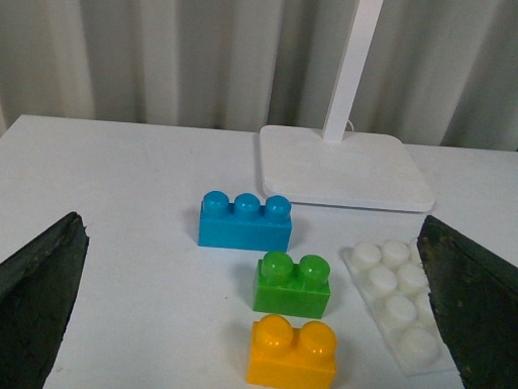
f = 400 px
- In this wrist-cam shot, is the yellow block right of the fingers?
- yep
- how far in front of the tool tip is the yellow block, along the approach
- Roughly 10.4 cm ahead of the tips.
